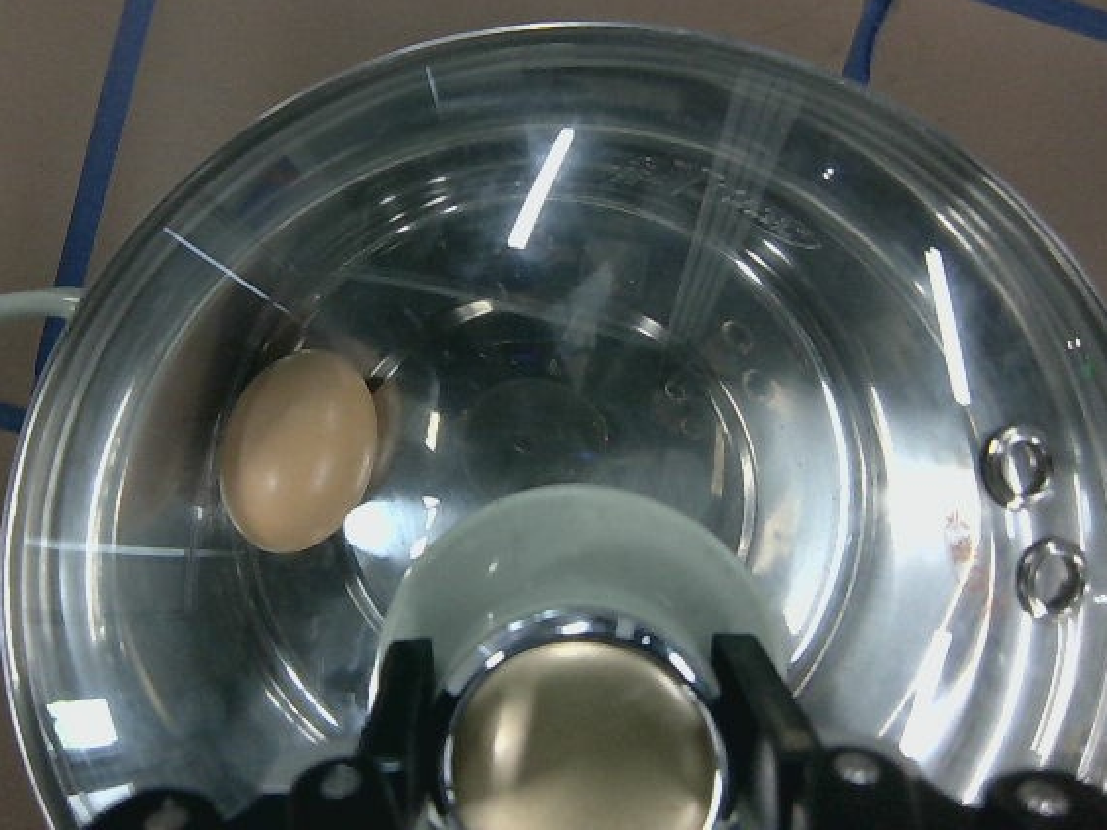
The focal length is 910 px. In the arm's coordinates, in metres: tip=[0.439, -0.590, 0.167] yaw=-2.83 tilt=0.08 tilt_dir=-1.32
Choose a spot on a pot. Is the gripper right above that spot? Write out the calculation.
Pot: at (662, 265)
Going straight down, the gripper lands at: (569, 687)
Error right in the image ~ 0.037 m
Error up in the image ~ 0.082 m
Image right, in the arm's axes = (cos(yaw), sin(yaw)) = (cos(-2.83), sin(-2.83)) = (-0.952, -0.307)
Image up, in the arm's axes = (-sin(yaw), cos(yaw)) = (0.307, -0.952)
Move = error right * image right + error up * image up = 0.037 * (-0.952, -0.307) + 0.082 * (0.307, -0.952) = (-0.010, -0.089) m
Target = tip + move = (0.439, -0.590) + (-0.010, -0.089) = (0.429, -0.679) m
Length of the move = sqrt((-0.010)**2 + (-0.089)**2) = 0.090 m
Lined up (within 0.02 m)? 0.090 >= 0.02, so no
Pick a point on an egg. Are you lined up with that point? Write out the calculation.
Egg: at (299, 432)
Going straight down, the gripper lands at: (569, 687)
Error right in the image ~ -0.067 m
Error up in the image ~ 0.037 m
Image right, in the arm's axes = (cos(yaw), sin(yaw)) = (cos(-2.83), sin(-2.83)) = (-0.952, -0.307)
Image up, in the arm's axes = (-sin(yaw), cos(yaw)) = (0.307, -0.952)
Move = error right * image right + error up * image up = -0.067 * (-0.952, -0.307) + 0.037 * (0.307, -0.952) = (0.075, -0.015) m
Target = tip + move = (0.439, -0.590) + (0.075, -0.015) = (0.514, -0.605) m
Length of the move = sqrt(0.075**2 + (-0.015)**2) = 0.076 m
Lined up (within 0.02 m)? 0.076 >= 0.02, so no
